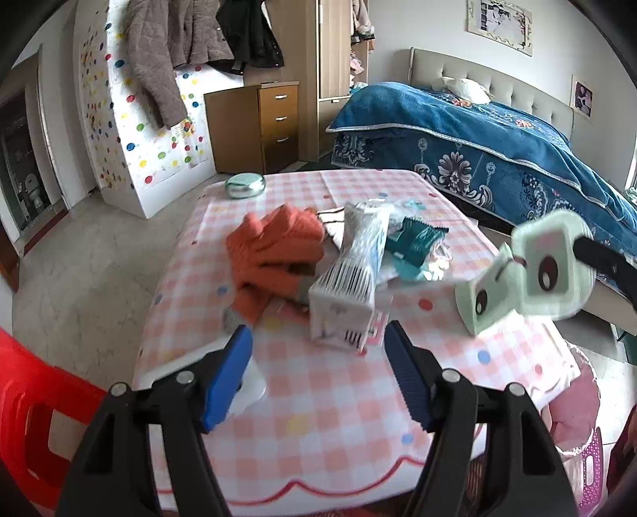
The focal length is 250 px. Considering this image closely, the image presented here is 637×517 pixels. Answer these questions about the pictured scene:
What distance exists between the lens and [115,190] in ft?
3.684

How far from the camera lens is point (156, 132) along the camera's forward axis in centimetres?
95.3

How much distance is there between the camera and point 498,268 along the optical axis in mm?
154

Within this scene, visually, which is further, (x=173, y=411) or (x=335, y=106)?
(x=335, y=106)

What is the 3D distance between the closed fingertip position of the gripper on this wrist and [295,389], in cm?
6.0

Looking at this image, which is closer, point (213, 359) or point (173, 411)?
point (173, 411)

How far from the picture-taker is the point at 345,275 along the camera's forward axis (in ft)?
0.462

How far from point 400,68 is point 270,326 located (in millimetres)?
2614

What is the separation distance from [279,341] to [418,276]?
145 mm

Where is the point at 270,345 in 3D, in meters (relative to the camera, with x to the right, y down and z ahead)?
(-0.037, 0.060, 0.184)

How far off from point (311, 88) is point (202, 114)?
2.286 feet

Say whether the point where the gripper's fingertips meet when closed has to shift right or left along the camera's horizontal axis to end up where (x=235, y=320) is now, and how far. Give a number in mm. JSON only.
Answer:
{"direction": "left", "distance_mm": 62}

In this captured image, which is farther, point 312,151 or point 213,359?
point 312,151

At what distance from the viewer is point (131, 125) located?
2.623 feet

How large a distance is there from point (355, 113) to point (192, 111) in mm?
1197

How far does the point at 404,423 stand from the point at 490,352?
106 millimetres

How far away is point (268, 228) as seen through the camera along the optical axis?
0.701ft

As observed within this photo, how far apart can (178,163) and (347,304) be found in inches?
58.42

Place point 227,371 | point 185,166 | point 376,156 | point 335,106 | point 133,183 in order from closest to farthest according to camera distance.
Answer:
point 227,371 → point 376,156 → point 133,183 → point 185,166 → point 335,106

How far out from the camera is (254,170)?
1370 millimetres

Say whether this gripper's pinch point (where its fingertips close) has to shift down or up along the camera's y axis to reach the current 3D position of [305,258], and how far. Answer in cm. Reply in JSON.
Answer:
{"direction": "up", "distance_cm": 4.4}

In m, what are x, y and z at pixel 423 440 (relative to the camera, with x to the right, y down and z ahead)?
(0.072, 0.117, 0.126)

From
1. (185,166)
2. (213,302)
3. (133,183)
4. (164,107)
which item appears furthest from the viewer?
(185,166)

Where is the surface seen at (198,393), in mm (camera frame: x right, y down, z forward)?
(-40, 42, 68)

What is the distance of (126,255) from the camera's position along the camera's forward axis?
0.921 metres

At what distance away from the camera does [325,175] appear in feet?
1.386

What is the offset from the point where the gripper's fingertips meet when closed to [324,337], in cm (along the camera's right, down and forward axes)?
(0.5, 1.5, 4.3)
